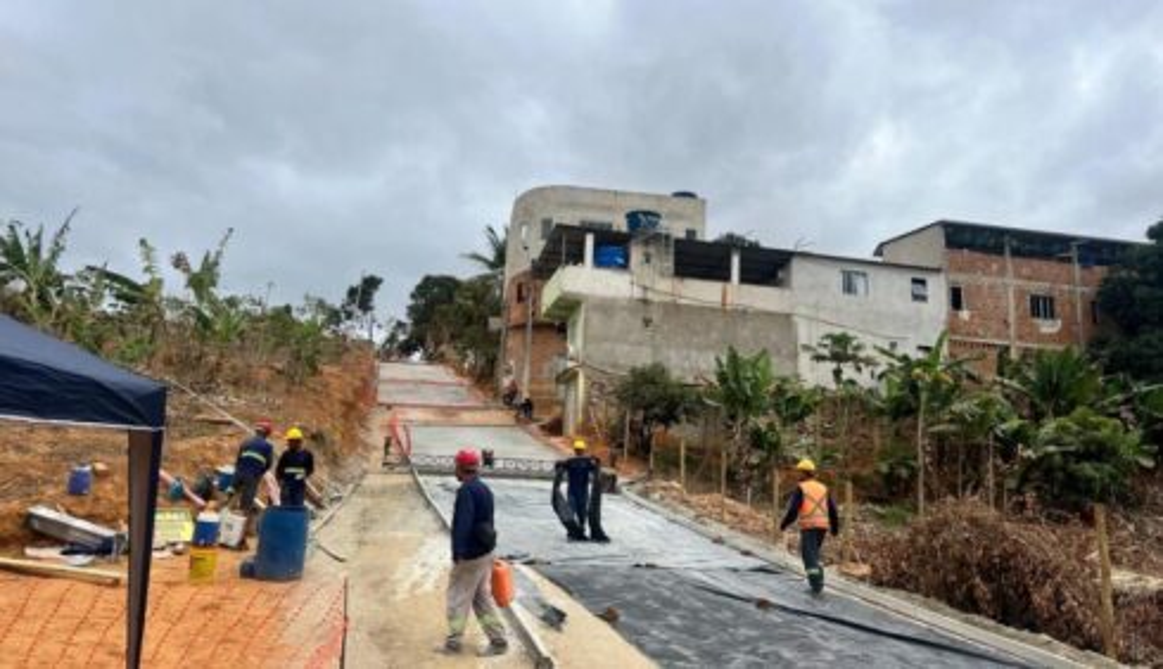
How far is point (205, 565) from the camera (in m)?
9.969
